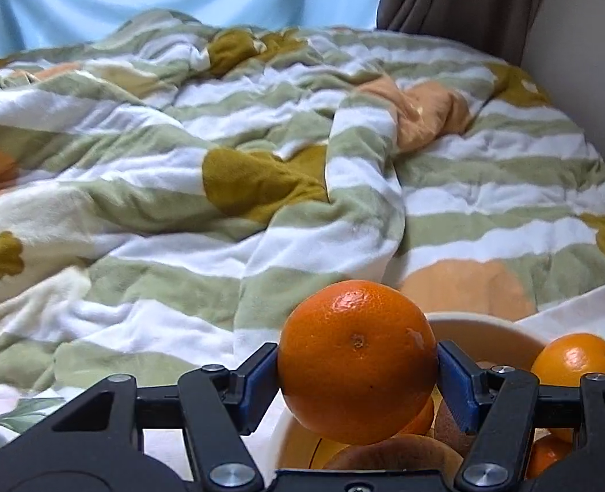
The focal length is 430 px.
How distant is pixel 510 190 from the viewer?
2.060ft

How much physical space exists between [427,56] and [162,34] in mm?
622

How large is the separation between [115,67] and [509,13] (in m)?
1.059

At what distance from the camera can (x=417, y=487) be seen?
5.8 centimetres

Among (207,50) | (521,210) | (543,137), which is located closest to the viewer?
(521,210)

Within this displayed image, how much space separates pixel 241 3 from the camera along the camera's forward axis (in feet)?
3.656

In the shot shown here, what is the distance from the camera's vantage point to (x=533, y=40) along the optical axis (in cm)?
101.1

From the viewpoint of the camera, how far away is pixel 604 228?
0.505 meters

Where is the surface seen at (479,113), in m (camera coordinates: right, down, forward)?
(0.339, -0.261, 0.759)

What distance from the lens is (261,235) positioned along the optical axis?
52.2 cm

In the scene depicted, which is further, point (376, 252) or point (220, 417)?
point (376, 252)

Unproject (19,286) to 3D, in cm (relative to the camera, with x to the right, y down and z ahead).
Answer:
(-36.4, 4.8, 46.0)

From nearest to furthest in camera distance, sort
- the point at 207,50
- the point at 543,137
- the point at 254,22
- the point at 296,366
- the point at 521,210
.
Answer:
1. the point at 296,366
2. the point at 521,210
3. the point at 543,137
4. the point at 207,50
5. the point at 254,22

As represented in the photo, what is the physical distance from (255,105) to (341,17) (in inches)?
27.23

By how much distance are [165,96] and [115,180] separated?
0.282 metres

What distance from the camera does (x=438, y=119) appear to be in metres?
0.708

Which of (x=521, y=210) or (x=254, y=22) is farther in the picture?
(x=254, y=22)

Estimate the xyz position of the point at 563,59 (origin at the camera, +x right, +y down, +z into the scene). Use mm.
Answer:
(680, -509, 914)

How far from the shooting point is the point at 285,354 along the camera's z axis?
13.0 cm

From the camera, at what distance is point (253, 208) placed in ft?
1.798

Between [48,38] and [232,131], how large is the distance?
0.873 m

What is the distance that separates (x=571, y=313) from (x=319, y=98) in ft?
1.877

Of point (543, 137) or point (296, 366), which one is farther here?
point (543, 137)
